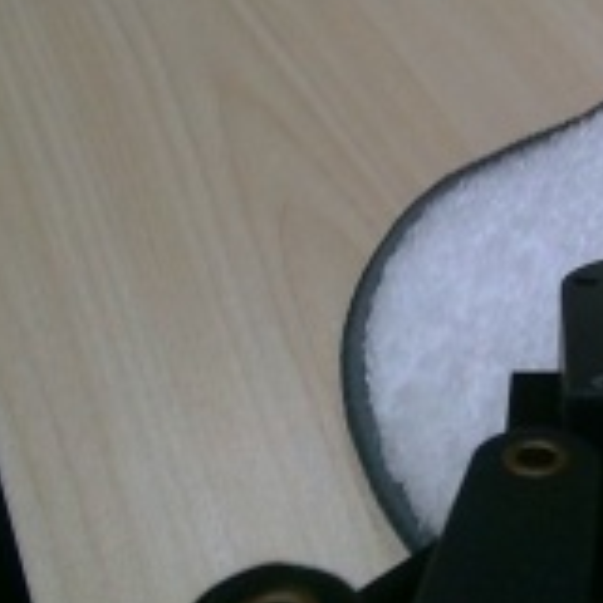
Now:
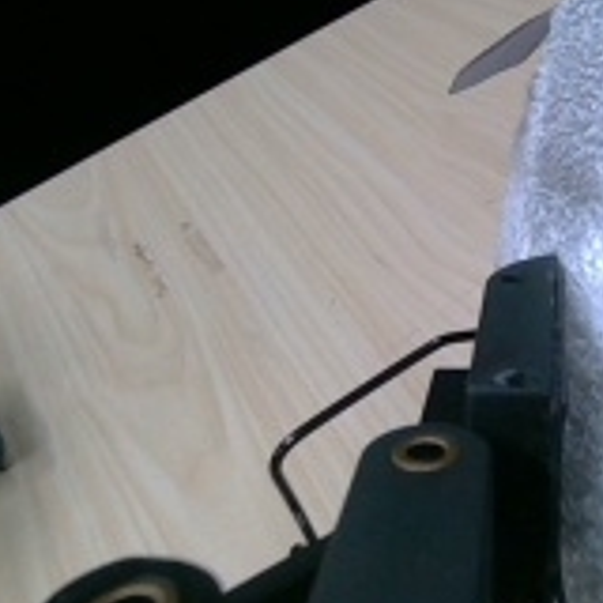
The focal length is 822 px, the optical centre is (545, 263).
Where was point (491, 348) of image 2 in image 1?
on the gripper
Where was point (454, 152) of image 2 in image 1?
out of view
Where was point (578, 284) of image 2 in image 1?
moved
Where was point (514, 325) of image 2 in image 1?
on the gripper
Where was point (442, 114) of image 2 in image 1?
out of view
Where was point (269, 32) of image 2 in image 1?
out of view
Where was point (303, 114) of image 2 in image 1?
out of view
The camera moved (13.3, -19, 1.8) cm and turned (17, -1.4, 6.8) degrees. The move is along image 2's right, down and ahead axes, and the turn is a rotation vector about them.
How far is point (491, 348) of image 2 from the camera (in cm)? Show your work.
Same point in image 1: it moves with the camera, so can't triangulate
Depth ~ 8.0 cm
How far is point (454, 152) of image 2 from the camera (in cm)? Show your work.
Same point in image 1: out of view, so can't triangulate
Depth ~ 38.6 cm
